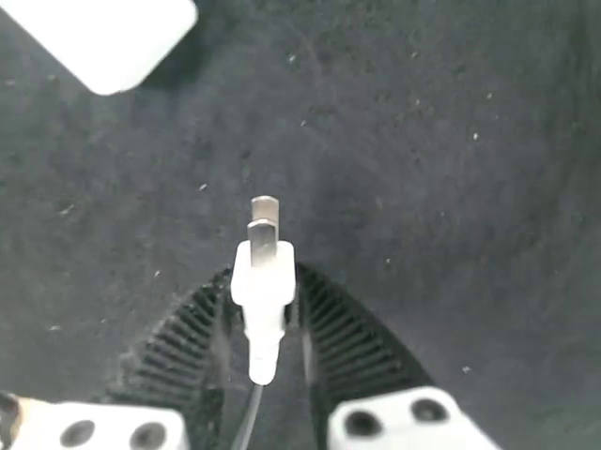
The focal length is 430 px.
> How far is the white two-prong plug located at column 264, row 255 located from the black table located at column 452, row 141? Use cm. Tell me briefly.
Close to 6.7 cm.
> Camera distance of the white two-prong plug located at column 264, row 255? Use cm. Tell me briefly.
12.0 cm, roughly.
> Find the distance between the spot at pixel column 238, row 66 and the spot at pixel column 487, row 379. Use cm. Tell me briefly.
Roughly 14.9 cm in a straight line.
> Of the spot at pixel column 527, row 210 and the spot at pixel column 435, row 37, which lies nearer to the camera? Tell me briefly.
Closer: the spot at pixel column 435, row 37
